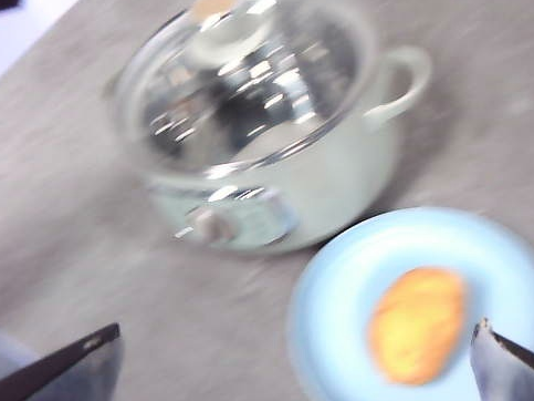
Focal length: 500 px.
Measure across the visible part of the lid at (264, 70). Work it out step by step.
Physical size: about 22.6 cm
Opposite edges: (116, 112), (374, 40)
Size in the image = sqrt((374 - 116)^2 + (112 - 40)^2) = 268 px
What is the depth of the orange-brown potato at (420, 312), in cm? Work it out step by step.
Physical size: about 8.7 cm
Opposite edges: (396, 381), (436, 268)
Size in the image = sqrt((436 - 396)^2 + (381 - 268)^2) = 120 px
Depth = focal length * physical size / size in the image = 500 * 8.7 / 120 = 36.2 cm
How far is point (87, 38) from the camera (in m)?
0.785
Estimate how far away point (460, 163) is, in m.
0.480
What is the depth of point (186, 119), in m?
0.486
